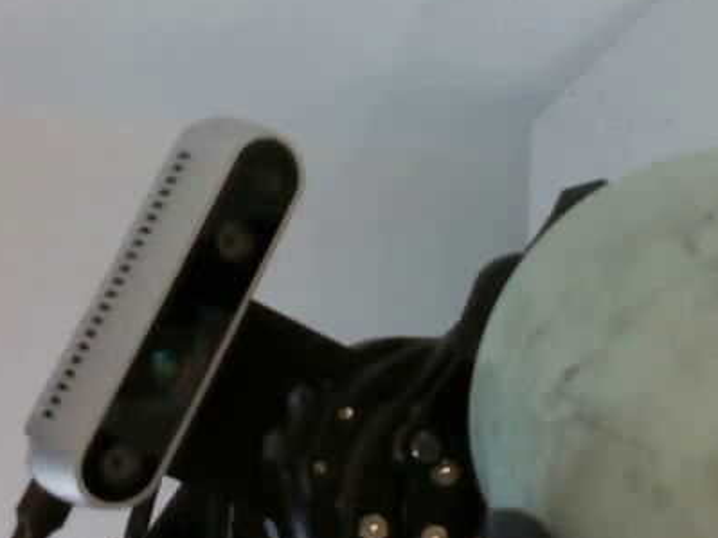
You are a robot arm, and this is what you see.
Input: If you stretched a string from pixel (x=180, y=362) straight to pixel (x=150, y=137), how long would it be? In cm, please. Roughly is fine.
Output: 122
Input: What's the range from the camera to pixel (x=260, y=421)? In cm, please. Roughly is fine.
Output: 27
Input: How far off is pixel (x=150, y=137) from whoever took this picture? In cm, please. Roughly is fine.
Output: 145
Input: What is the depth value of pixel (x=540, y=81)? In cm, please. Roughly is fine.
Output: 122
Input: Which of pixel (x=267, y=188) and pixel (x=648, y=54) is at the greater distance from the camera?
Output: pixel (x=648, y=54)
